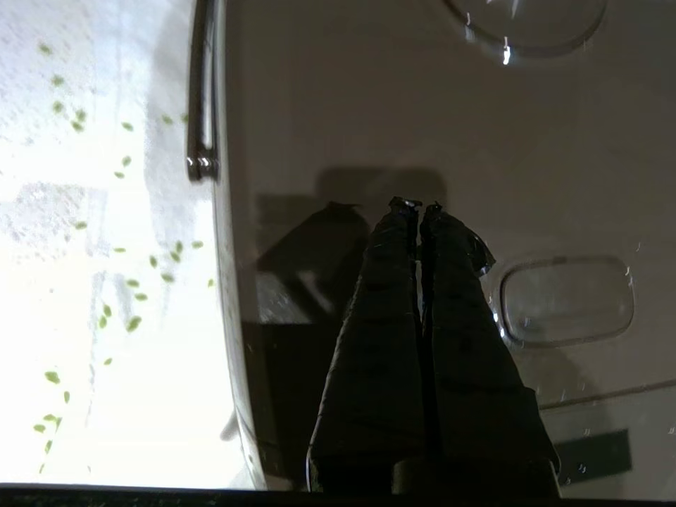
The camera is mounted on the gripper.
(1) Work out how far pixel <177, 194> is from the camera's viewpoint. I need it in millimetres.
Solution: Approximately 344 millimetres
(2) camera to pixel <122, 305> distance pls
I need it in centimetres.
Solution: Approximately 31.9 centimetres
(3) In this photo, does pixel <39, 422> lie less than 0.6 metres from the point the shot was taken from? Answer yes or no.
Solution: Yes
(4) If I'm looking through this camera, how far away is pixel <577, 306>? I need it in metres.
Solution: Approximately 0.167 metres
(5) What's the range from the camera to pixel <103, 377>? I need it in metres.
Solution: Approximately 0.306 metres
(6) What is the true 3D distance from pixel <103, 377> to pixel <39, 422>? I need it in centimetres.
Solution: Approximately 4.2 centimetres
